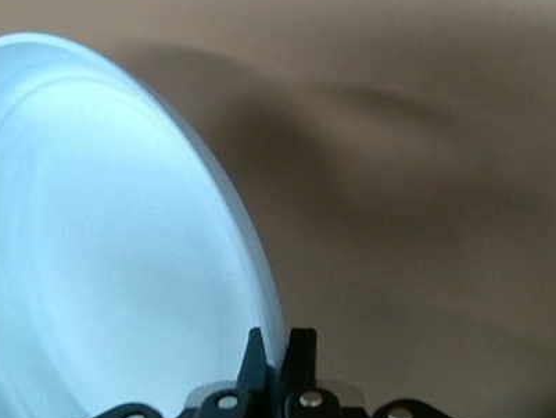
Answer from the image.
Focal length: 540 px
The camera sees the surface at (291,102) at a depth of 23.4 centimetres.
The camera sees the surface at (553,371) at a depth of 21.1 centimetres.
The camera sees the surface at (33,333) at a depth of 26.1 centimetres.
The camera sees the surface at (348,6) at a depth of 20.7 centimetres.
